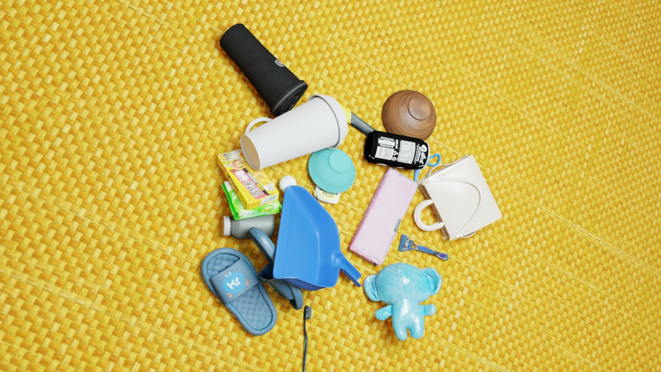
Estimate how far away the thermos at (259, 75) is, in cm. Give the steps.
Opposite edges: (223, 33), (295, 104)
Real size across the view: about 23.1 cm
Size in pixels = sqrt((295 - 223)^2 + (104 - 33)^2) = 101 px
Focal length: about 470 px
Distance = focal length * real size / size in pixels = 470 * 23.1 / 101 = 107.5 cm
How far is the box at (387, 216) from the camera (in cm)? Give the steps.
Opposite edges: (403, 174), (362, 258)
Real size across the view: about 22.6 cm
Size in pixels = sqrt((403 - 362)^2 + (258 - 174)^2) = 93 px
Distance = focal length * real size / size in pixels = 470 * 22.6 / 93 = 114.2 cm
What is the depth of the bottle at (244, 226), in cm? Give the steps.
Opposite edges: (222, 227), (274, 226)
Real size across the view: about 11.3 cm
Size in pixels = sqrt((274 - 222)^2 + (227 - 226)^2) = 52 px
Distance = focal length * real size / size in pixels = 470 * 11.3 / 52 = 102.1 cm
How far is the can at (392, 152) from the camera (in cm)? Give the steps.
Opposite edges: (364, 145), (429, 157)
Real size across the view: about 16.0 cm
Size in pixels = sqrt((429 - 364)^2 + (157 - 145)^2) = 66 px
Distance = focal length * real size / size in pixels = 470 * 16.0 / 66 = 113.9 cm
